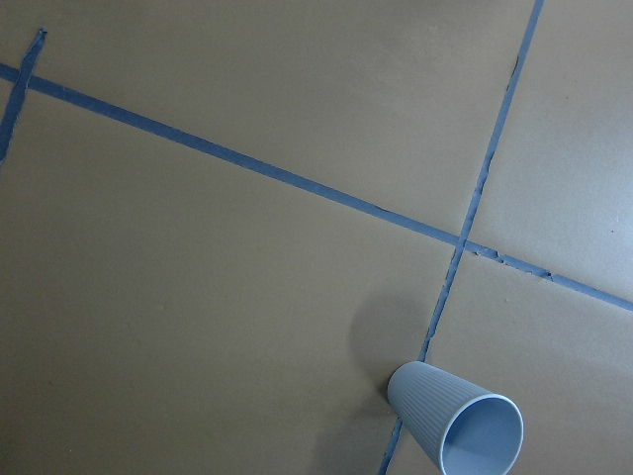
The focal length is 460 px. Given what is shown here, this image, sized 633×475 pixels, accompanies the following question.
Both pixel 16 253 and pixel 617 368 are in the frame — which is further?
pixel 617 368

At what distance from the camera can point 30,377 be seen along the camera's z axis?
1.139ft

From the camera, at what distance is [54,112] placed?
0.332 meters

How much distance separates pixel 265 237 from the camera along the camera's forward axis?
0.397m

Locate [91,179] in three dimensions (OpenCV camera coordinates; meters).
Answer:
(-0.169, -0.046, 0.346)

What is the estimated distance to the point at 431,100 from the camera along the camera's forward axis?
0.437m

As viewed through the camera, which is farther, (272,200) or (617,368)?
(617,368)

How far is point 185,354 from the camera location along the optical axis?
1.264ft

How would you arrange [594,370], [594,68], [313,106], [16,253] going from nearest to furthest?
1. [16,253]
2. [313,106]
3. [594,68]
4. [594,370]

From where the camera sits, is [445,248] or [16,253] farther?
[445,248]

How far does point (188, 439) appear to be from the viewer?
0.395 meters

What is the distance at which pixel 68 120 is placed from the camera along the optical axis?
1.102ft

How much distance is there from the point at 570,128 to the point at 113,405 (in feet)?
1.717

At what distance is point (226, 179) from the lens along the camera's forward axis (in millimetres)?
379

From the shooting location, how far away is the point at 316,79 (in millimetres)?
396

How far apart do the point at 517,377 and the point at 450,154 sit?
264 millimetres

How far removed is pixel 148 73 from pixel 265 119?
0.313 ft

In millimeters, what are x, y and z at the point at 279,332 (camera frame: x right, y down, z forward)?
(-34, 83, 412)

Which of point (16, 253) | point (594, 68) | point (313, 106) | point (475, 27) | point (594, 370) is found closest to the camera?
point (16, 253)

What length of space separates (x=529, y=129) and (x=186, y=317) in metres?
0.389

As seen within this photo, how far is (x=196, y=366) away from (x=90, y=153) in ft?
0.623

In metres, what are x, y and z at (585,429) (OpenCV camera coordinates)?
(0.331, 0.234, 0.565)

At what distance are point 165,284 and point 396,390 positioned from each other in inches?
9.26
